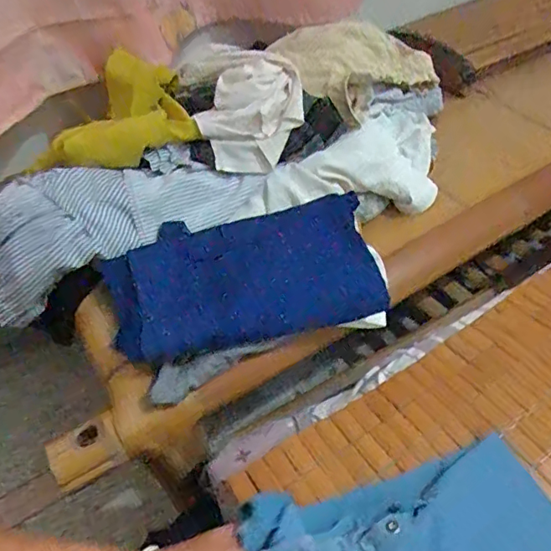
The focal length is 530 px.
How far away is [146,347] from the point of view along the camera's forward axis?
62.6 cm

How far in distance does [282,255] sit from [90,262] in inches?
9.60

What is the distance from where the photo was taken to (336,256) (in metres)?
0.66

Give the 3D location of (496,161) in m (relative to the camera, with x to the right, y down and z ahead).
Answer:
(0.437, -0.226, 1.050)

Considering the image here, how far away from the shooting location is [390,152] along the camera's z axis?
81.7 centimetres

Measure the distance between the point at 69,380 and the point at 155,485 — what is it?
0.517 feet

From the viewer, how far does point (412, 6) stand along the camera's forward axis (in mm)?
1482

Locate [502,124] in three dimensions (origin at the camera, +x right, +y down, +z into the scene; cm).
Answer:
(44.5, -29.6, 104.1)

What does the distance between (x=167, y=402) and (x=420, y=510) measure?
0.28 metres

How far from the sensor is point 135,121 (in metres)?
0.80

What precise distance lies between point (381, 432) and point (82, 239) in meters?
0.42

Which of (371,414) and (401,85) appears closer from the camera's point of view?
(371,414)

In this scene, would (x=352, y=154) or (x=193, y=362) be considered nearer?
(x=193, y=362)

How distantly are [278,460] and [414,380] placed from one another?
17.9cm

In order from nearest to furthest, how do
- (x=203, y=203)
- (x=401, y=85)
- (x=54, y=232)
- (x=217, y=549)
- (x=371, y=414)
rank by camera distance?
(x=217, y=549)
(x=371, y=414)
(x=54, y=232)
(x=203, y=203)
(x=401, y=85)

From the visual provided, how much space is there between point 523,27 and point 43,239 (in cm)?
114.0

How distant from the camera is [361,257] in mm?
656

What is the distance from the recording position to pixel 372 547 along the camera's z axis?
46.2cm

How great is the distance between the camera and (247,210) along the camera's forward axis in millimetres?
735

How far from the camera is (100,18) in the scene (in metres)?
0.82

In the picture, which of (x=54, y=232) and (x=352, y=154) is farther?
(x=352, y=154)

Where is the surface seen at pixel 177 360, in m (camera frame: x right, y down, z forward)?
(-0.112, 0.097, 0.608)

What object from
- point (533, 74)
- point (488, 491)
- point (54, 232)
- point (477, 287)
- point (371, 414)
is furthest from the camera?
point (533, 74)
